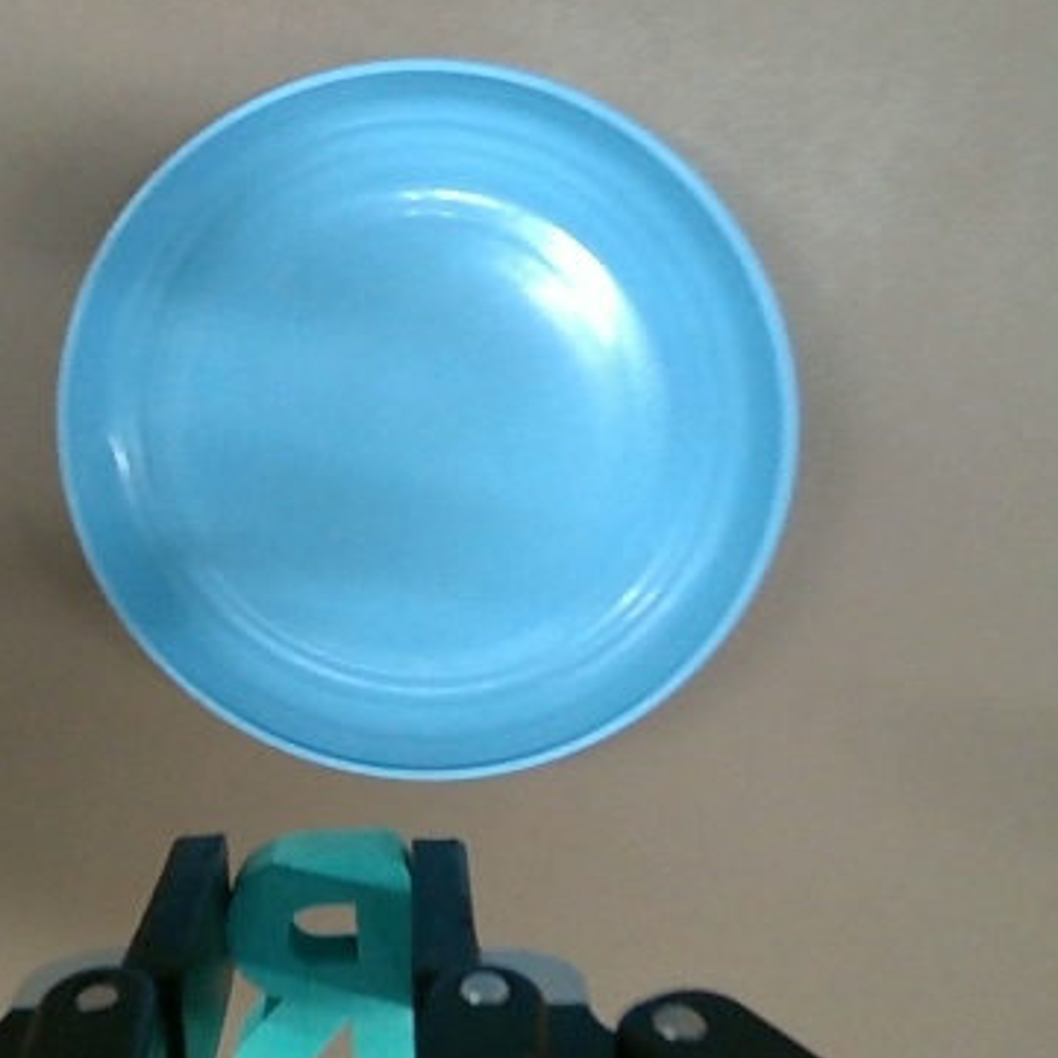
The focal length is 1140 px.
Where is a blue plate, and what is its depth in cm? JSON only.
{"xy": [430, 404], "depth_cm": 32.1}
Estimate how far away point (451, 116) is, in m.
0.293
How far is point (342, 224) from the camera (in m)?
0.309
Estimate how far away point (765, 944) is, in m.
0.361
